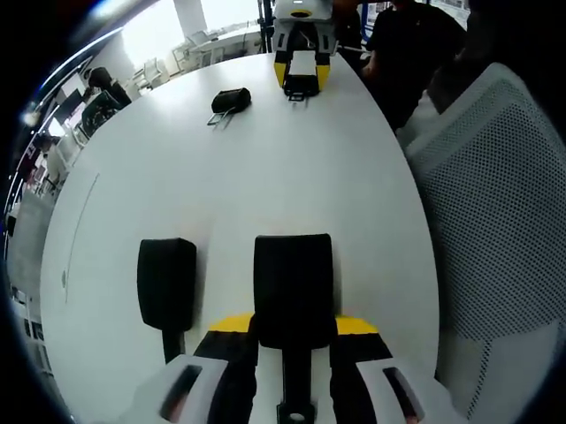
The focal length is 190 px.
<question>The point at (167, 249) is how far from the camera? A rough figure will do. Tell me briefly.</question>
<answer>The camera is separated from the point at (167, 249) by 12 centimeters.</answer>
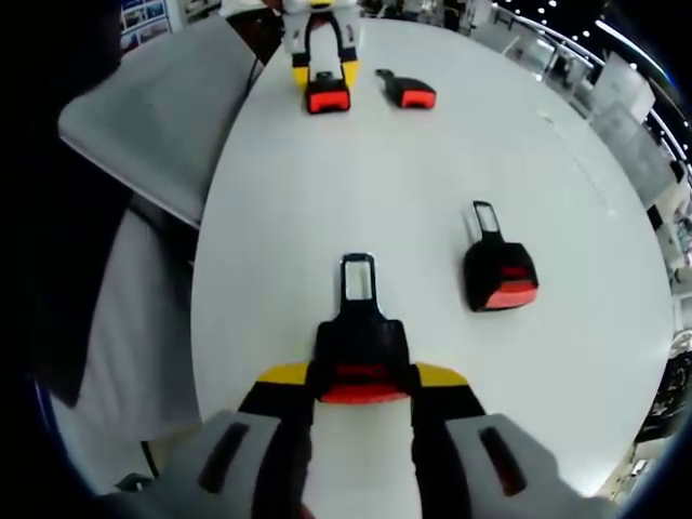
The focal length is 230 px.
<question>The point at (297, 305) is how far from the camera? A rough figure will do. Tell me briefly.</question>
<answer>The camera is separated from the point at (297, 305) by 14 centimeters.</answer>
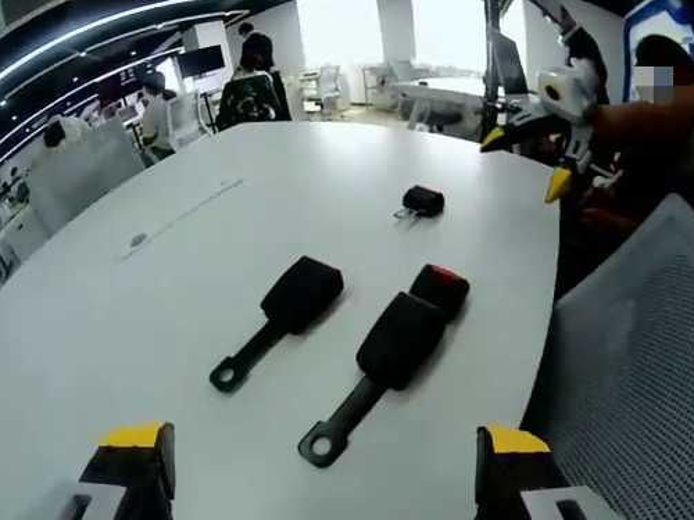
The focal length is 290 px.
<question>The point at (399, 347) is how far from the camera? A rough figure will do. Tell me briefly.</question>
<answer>The camera is separated from the point at (399, 347) by 22 centimeters.</answer>
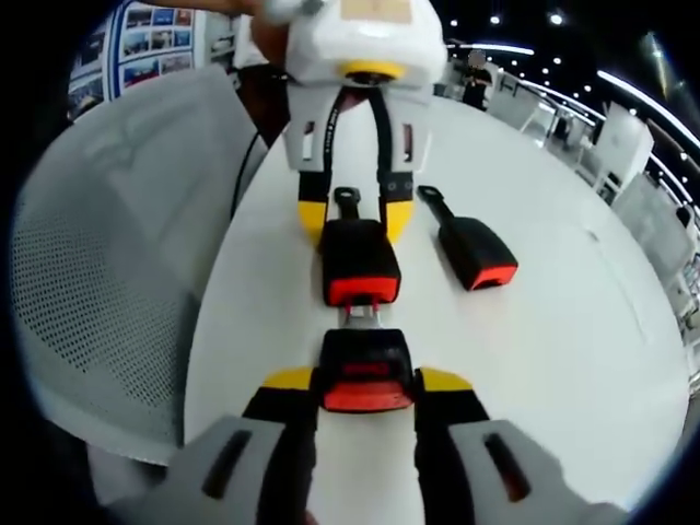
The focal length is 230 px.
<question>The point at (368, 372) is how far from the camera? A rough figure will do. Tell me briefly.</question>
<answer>The camera is separated from the point at (368, 372) by 11 centimeters.</answer>
